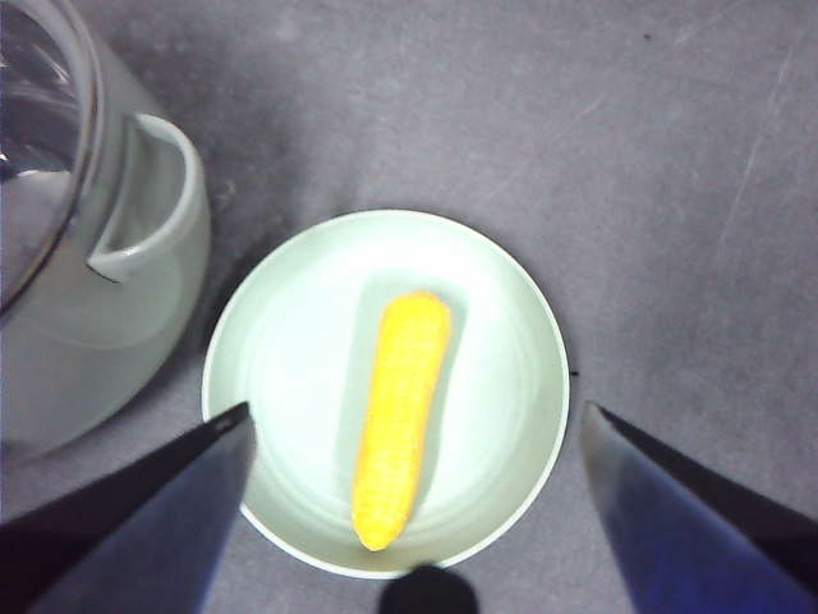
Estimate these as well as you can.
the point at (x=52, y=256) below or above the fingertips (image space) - Above
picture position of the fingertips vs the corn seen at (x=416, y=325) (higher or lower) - Lower
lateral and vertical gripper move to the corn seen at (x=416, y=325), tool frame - Left 1 millimeter, down 50 millimeters
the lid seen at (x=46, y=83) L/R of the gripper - Left
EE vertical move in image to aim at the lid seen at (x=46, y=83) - Up
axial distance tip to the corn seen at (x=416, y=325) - 170 millimeters
